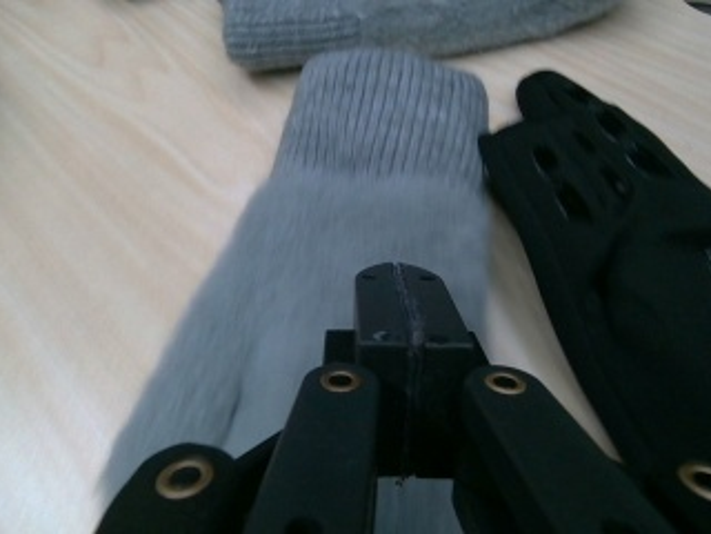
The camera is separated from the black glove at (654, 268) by 0.163 m.
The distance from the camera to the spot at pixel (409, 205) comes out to 0.181 m.
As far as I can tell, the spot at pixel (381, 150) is 0.193 m from the camera.
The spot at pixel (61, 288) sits 0.180 m from the camera.
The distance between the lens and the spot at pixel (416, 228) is 0.177 m.
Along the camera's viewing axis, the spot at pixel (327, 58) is 0.210 m out.
